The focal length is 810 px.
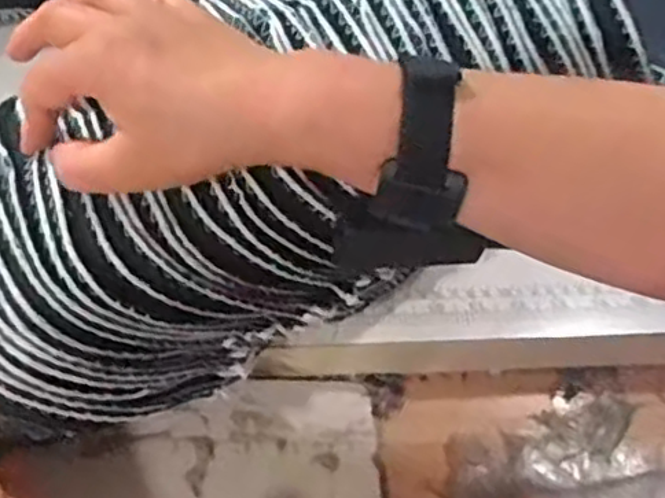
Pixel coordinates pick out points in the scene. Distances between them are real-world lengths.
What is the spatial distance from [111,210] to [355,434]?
0.674ft

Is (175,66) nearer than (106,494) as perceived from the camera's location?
Yes

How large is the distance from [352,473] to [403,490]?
0.030 metres

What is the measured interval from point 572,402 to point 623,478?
0.051 meters

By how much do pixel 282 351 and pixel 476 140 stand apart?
0.213 metres

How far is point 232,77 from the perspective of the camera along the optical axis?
334mm

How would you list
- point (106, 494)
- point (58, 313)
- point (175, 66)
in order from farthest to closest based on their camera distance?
point (106, 494)
point (58, 313)
point (175, 66)

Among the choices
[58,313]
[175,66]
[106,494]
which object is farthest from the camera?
[106,494]

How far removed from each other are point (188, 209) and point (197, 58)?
0.074 metres

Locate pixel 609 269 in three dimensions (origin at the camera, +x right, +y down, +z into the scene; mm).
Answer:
(119, 8, 355)

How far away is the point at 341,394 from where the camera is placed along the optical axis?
0.496 meters

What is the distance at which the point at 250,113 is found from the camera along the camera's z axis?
1.087 ft

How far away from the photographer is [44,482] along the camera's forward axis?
17.34 inches

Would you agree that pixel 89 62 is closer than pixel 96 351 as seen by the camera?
Yes

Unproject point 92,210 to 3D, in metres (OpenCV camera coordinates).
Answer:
(-0.113, -0.018, 0.377)

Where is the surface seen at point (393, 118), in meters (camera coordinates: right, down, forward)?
(0.025, -0.054, 0.329)

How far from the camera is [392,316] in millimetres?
495

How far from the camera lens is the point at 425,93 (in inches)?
12.96

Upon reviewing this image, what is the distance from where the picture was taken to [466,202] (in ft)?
1.134

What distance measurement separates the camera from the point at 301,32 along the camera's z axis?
0.408m

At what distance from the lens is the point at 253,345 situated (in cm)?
44.3

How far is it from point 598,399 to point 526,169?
0.772 ft
